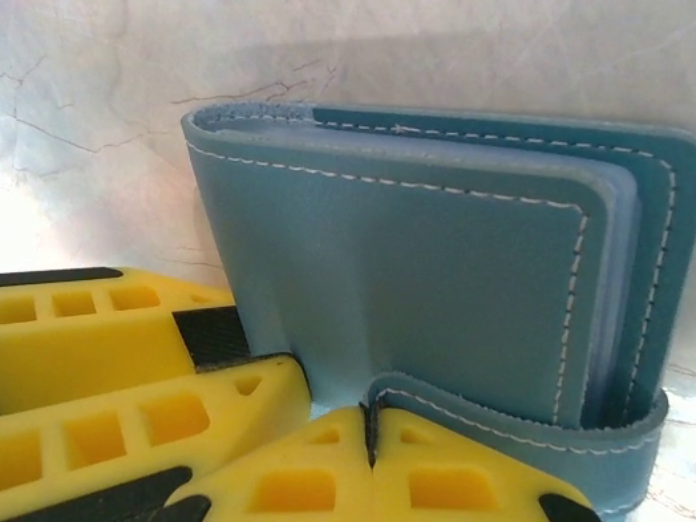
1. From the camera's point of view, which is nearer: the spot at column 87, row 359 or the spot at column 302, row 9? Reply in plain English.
The spot at column 302, row 9, I think.
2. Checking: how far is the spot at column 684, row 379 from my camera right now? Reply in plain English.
Its depth is about 3.2 inches.
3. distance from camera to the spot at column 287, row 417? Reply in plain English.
The depth is 3.9 inches.
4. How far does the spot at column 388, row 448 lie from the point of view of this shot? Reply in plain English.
Somewhere near 3.0 inches.
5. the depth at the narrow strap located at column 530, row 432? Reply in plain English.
About 3.1 inches.
